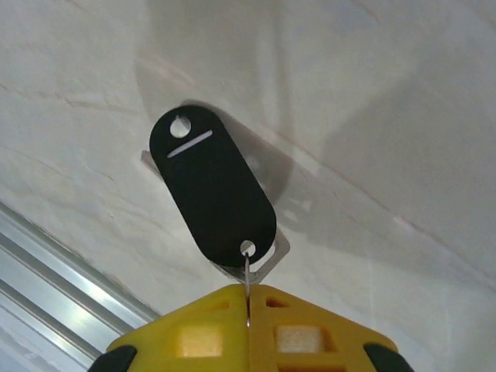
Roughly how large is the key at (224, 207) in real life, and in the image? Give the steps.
Actual size ≈ 4.9 cm
Endpoints: (171, 111), (254, 261)
Apparent size = √((254 - 171)² + (261 - 111)²) = 171 px
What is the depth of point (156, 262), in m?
0.137
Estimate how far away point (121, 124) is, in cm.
11.8
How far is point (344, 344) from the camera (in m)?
0.063
